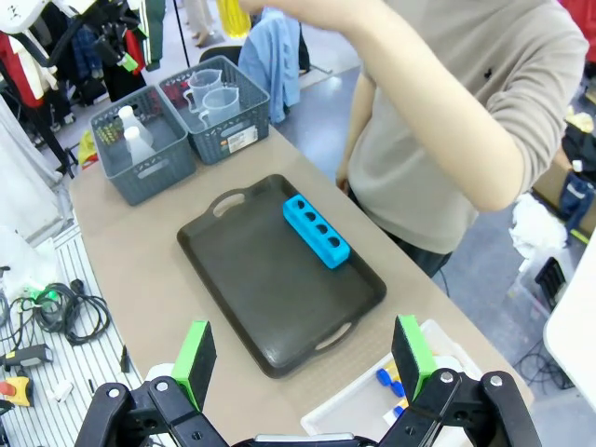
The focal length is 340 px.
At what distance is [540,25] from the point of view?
12.28 inches

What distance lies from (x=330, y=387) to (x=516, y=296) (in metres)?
1.45

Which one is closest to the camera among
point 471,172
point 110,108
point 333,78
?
point 471,172

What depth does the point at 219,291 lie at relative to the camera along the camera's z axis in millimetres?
668

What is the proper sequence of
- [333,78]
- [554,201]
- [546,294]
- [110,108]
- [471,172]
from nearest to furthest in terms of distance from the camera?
1. [471,172]
2. [110,108]
3. [546,294]
4. [554,201]
5. [333,78]

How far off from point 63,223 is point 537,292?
2.81m

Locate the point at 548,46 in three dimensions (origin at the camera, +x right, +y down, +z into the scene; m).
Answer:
(0.338, -0.247, 0.315)

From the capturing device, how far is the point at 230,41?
9.713 feet

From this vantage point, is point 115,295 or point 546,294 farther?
point 546,294

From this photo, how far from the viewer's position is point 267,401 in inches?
21.99

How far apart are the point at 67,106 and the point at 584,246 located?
4122 mm

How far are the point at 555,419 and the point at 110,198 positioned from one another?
212.1 centimetres

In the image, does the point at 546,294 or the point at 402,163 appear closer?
the point at 402,163

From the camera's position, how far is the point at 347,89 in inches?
97.97

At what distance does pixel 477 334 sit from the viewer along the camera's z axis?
0.60 meters

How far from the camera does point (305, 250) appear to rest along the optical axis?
713mm

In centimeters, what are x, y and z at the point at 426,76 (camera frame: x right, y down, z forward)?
(11.2, -13.3, 26.0)

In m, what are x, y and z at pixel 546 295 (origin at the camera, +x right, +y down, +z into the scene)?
(1.233, 0.329, 1.344)

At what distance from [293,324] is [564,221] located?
2029mm

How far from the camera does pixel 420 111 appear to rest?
281 millimetres

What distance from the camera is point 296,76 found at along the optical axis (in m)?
1.97

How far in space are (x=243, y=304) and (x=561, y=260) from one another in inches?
72.69

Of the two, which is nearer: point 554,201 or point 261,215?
point 261,215
